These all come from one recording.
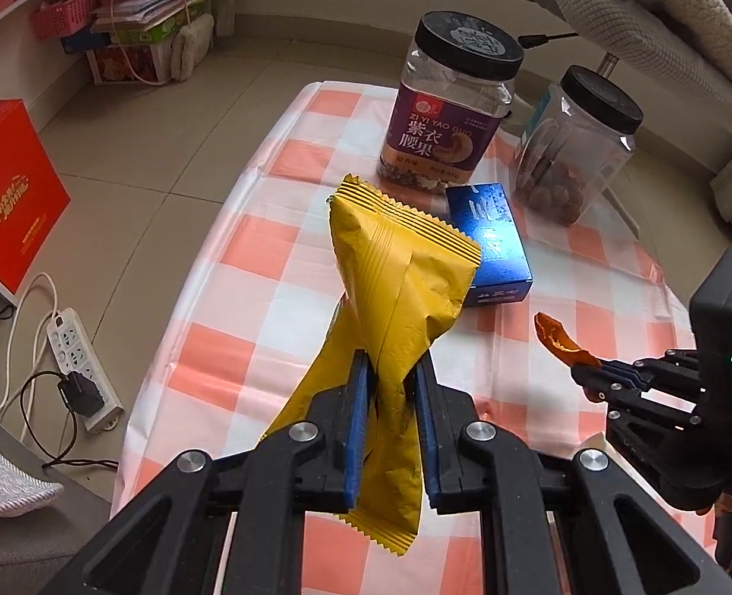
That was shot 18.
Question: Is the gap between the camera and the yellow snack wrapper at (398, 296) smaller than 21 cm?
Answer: Yes

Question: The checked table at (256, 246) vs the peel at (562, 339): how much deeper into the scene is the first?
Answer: by 7.1 cm

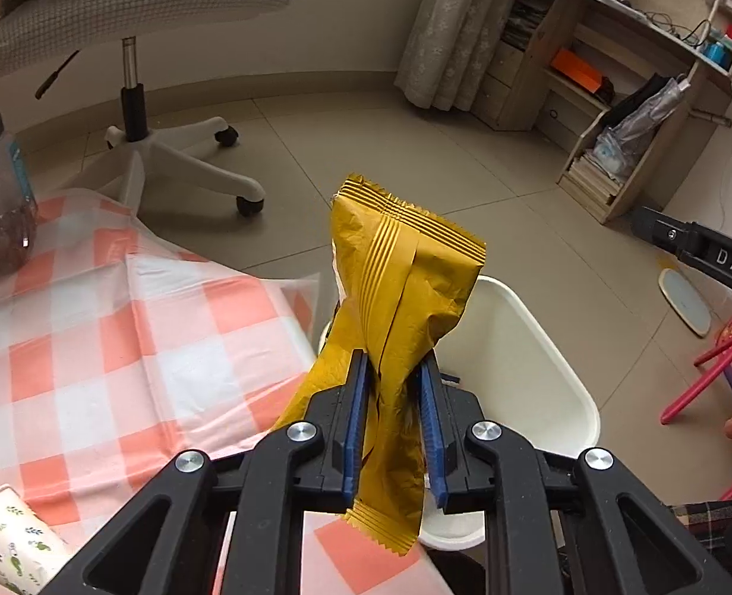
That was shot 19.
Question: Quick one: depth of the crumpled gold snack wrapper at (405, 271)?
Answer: Its depth is about 10.9 cm.

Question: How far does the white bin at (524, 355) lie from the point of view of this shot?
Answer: Estimated at 37.7 cm.

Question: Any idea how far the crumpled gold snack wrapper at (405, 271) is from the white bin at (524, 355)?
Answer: 32.3 cm

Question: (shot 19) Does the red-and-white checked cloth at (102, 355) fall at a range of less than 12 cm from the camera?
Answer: No

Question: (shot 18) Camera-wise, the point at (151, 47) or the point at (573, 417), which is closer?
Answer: The point at (573, 417) is in front.

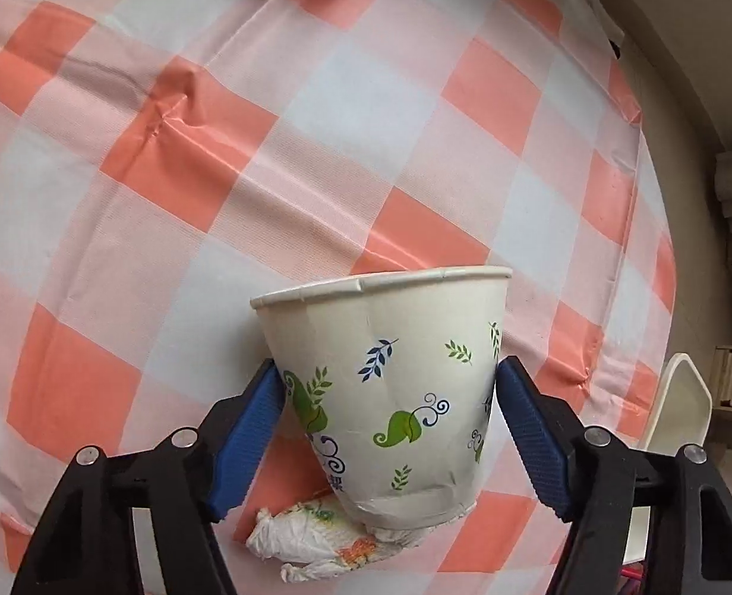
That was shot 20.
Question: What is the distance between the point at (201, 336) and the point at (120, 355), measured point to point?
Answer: I'd say 3.4 cm.

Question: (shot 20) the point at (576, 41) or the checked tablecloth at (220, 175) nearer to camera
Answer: Pretty sure it's the checked tablecloth at (220, 175).

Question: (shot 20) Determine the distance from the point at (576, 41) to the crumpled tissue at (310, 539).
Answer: My estimate is 34.4 cm.

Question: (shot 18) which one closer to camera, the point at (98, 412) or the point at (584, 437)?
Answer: The point at (584, 437) is in front.

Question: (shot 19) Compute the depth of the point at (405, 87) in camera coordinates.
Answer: The depth is 121.6 cm.

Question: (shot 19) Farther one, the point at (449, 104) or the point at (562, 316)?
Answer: The farther one is the point at (449, 104).

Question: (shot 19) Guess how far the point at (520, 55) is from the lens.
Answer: Looks like 108.2 cm.

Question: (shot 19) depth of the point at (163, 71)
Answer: About 87.4 cm.

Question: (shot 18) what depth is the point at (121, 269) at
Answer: Approximately 56.6 cm.

